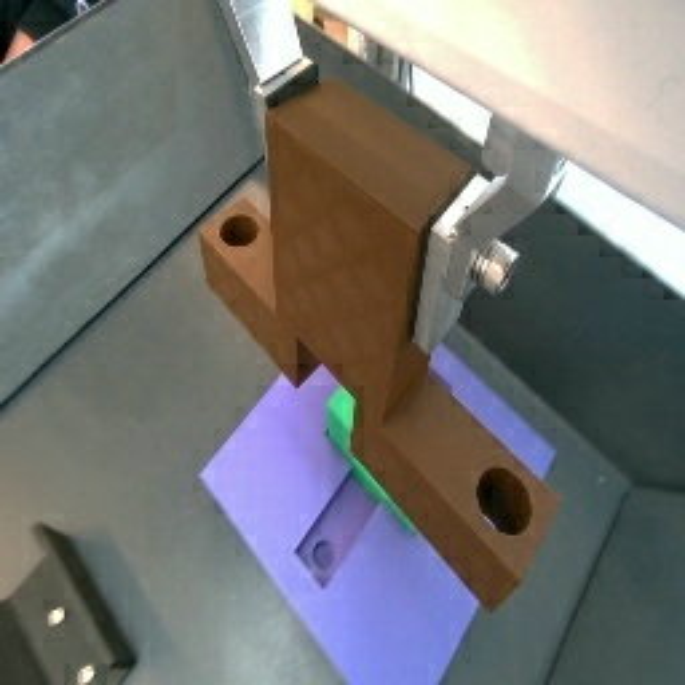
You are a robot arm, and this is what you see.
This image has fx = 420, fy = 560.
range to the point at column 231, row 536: 40.6 cm
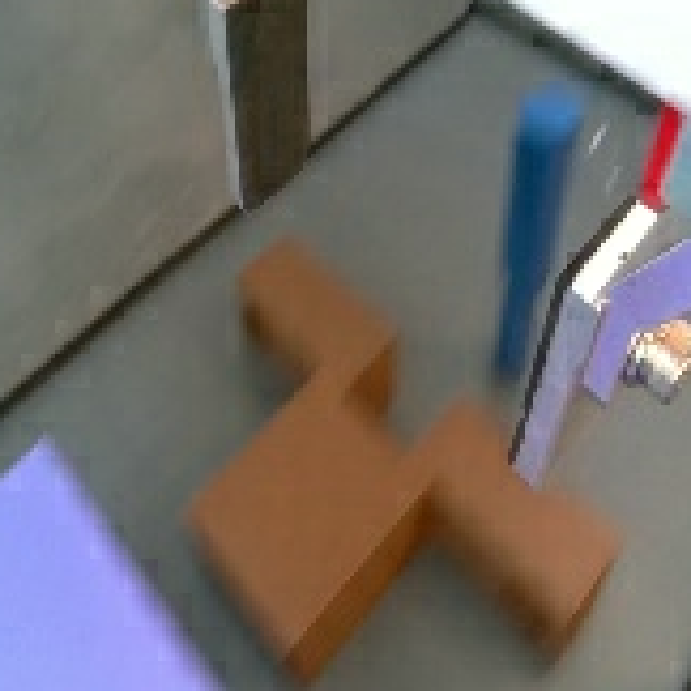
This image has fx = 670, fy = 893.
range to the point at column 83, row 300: 32.5 cm
